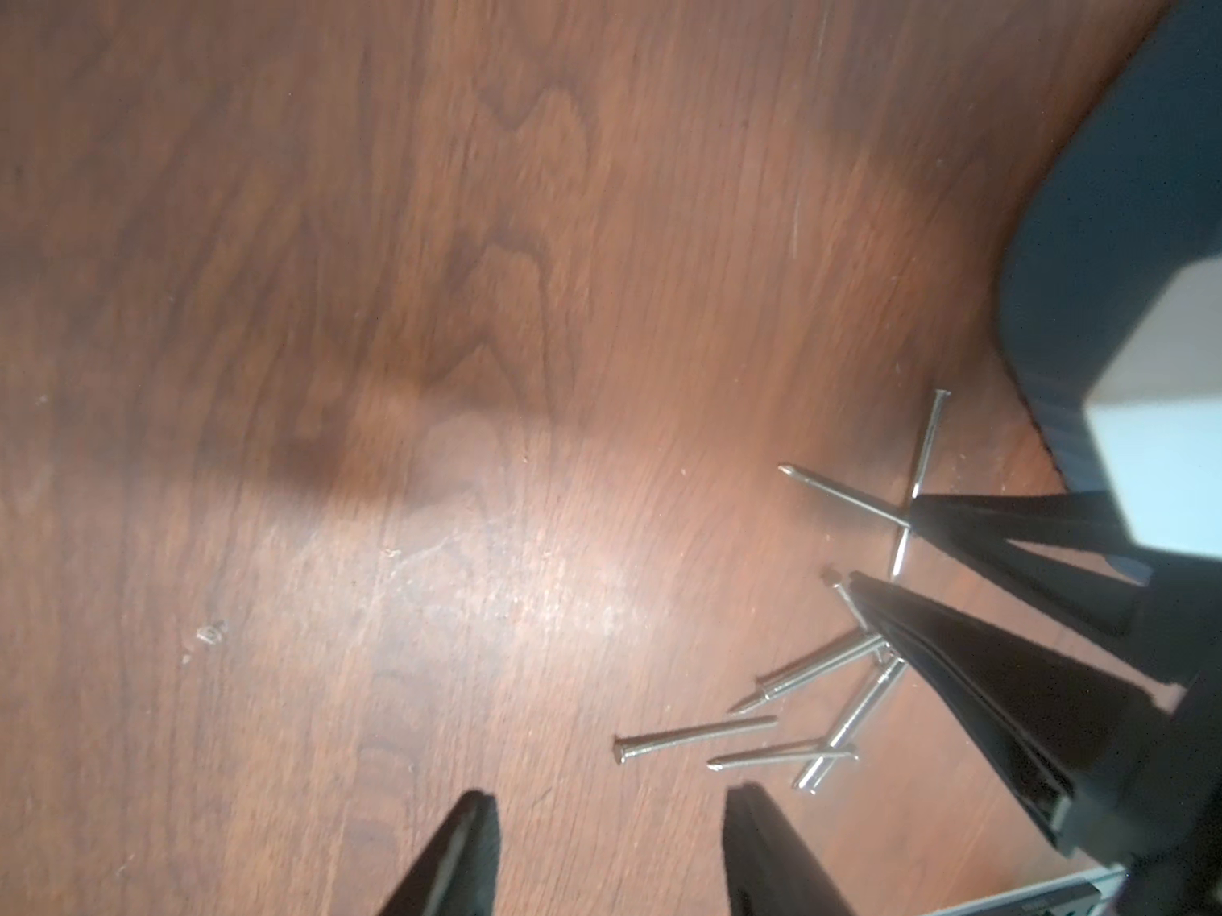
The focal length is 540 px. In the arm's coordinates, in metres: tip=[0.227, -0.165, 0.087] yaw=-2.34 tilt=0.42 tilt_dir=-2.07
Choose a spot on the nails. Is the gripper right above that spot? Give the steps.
Nails: pixel (855, 714)
Where the gripper would land: (519, 581)
Error right in the image ≈ 0.146 m
Error up in the image ≈ -0.096 m
Image right, in the arm's axes = (cos(yaw), sin(yaw)) = (cos(-2.34), sin(-2.34)) = (-0.696, -0.718)
Image up, in the arm's axes = (-sin(yaw), cos(yaw)) = (0.718, -0.696)
Move = error right · image right + error up · image up = 0.146 · (-0.696, -0.718) + (-0.096) · (0.718, -0.696) = (-0.171, -0.038) m
Target = tip + move = (0.227, -0.165) + (-0.171, -0.038) = (0.056, -0.203) m
Length of the move = √((-0.171)² + (-0.038)²) = 0.175 m
Lined up (within 0.02 m)? 0.175 ≥ 0.02, so no
